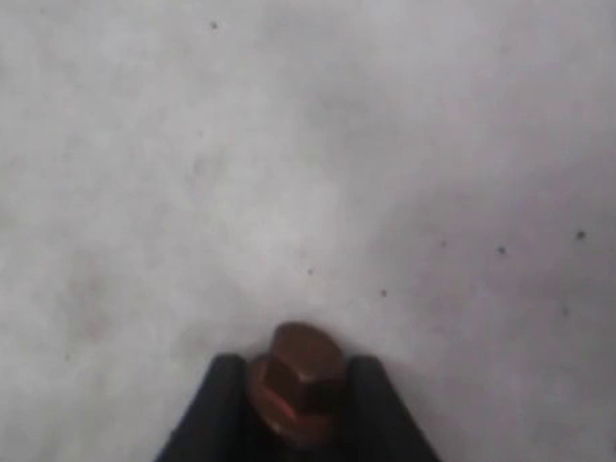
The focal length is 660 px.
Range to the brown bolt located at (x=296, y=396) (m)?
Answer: Estimated at 0.105 meters.
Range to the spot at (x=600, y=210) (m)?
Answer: Estimated at 0.112 meters.
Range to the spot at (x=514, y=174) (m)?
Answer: Estimated at 0.111 meters.
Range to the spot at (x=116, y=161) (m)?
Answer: Estimated at 0.116 meters.
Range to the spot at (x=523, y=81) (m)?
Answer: Estimated at 0.107 meters.
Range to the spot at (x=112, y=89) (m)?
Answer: Estimated at 0.114 meters.
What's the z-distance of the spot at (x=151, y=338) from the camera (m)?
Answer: I'd say 0.124 meters.
